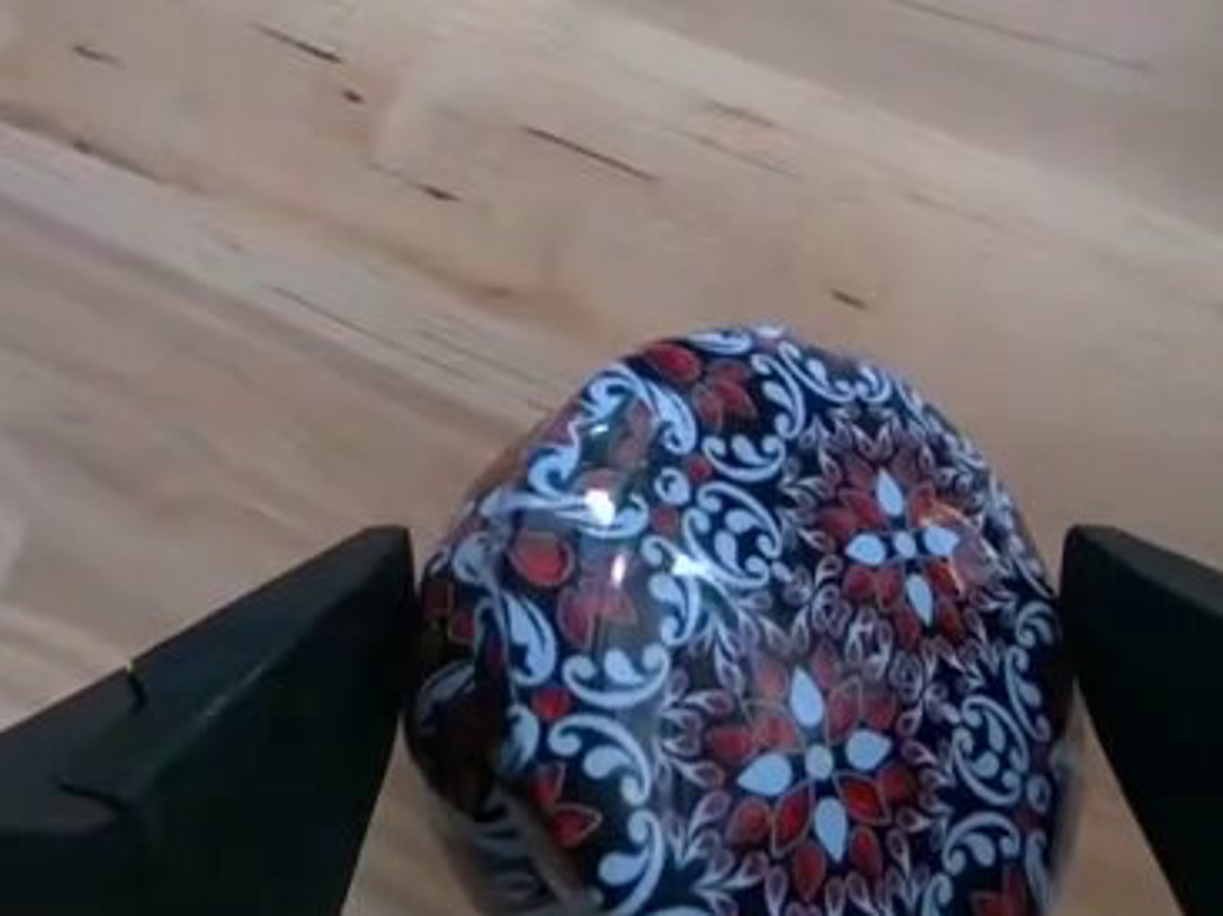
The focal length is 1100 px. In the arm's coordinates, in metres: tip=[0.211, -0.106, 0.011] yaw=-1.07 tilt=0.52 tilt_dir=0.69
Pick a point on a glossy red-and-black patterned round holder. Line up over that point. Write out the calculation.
Glossy red-and-black patterned round holder: at (736, 720)
Where the gripper would land: (760, 573)
Gap right in the picture: about -0.002 m
Gap up in the picture: about -0.012 m
Picture right, in the arm's axes = (cos(yaw), sin(yaw)) = (cos(-1.07), sin(-1.07)) = (0.480, -0.877)
Picture up, in the arm's axes = (-sin(yaw), cos(yaw)) = (0.877, 0.480)
Move = gap right * picture right + gap up * picture up = -0.002 * (0.480, -0.877) + (-0.012) * (0.877, 0.480) = (-0.011, -0.004) m
Target = tip + move = (0.211, -0.106) + (-0.011, -0.004) = (0.200, -0.110) m
Distance to move = sqrt((-0.011)^2 + (-0.004)^2) = 0.012 m
Lined up before moving (within 0.02 m)? 0.012 < 0.02, so yes
